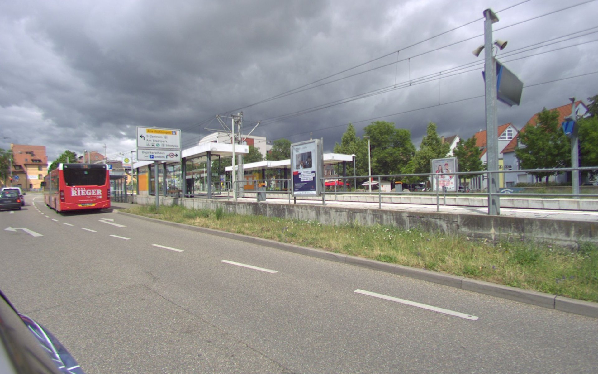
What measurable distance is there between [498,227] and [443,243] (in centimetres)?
107

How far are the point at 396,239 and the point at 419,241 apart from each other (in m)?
0.48

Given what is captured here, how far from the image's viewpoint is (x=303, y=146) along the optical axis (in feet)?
35.2

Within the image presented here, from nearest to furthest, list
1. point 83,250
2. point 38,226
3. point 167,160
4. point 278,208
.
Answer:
point 83,250
point 278,208
point 38,226
point 167,160

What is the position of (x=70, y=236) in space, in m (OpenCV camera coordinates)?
(-8.02, 1.76, 11.14)

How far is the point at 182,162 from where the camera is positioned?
1888 cm

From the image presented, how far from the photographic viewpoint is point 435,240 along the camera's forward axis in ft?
22.1

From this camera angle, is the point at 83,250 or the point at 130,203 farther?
the point at 130,203

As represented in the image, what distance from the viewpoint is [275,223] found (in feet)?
37.2

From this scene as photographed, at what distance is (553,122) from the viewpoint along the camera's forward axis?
3126cm

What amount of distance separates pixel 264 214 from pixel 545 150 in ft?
102

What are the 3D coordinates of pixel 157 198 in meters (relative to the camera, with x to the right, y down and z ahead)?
(-12.37, 1.05, 28.08)

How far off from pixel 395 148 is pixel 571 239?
56.4m

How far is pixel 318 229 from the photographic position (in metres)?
9.43

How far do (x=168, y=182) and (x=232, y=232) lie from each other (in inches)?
532

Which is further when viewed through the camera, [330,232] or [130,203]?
[130,203]

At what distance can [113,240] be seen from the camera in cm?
970

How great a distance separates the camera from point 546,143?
2972 cm

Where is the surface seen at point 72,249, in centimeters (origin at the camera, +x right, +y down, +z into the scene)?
(-610, 169, 853)

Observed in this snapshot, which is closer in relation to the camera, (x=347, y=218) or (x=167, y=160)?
(x=347, y=218)

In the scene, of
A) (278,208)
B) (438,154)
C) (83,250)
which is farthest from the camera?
(438,154)

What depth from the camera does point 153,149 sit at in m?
18.0

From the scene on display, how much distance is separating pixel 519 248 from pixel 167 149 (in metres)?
17.6
